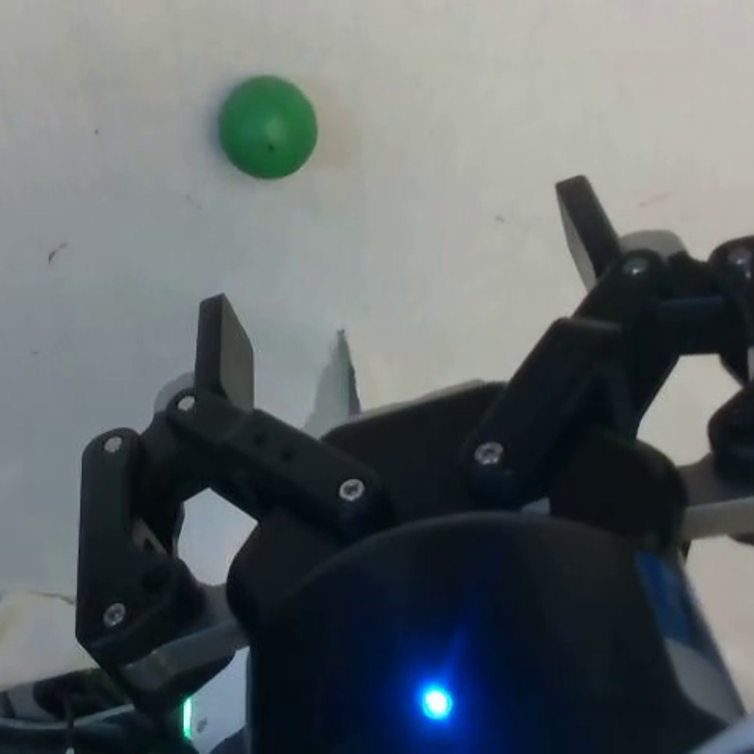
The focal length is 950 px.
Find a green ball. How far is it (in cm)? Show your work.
Position in the image: (266, 118)
Opposite edges: (232, 93), (302, 162)
Size in pixels = sqrt((302 - 232)**2 + (162 - 93)**2) = 98 px
Real size ~ 4.2 cm
Depth = focal length * real size / size in pixels = 950 * 4.2 / 98 = 40.7 cm
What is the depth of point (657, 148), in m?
0.450
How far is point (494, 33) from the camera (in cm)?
41.6
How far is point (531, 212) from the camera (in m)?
0.472
